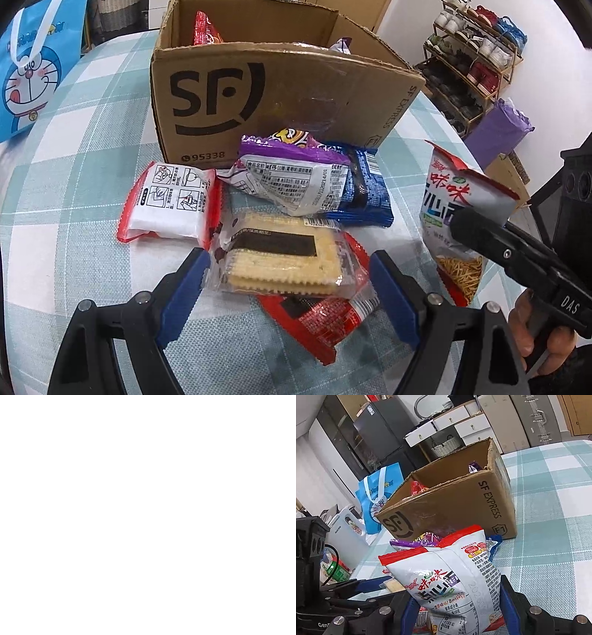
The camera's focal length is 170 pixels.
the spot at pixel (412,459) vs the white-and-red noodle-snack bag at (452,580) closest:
The white-and-red noodle-snack bag at (452,580)
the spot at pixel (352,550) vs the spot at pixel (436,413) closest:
The spot at pixel (352,550)
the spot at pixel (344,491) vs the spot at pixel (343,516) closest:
The spot at pixel (343,516)
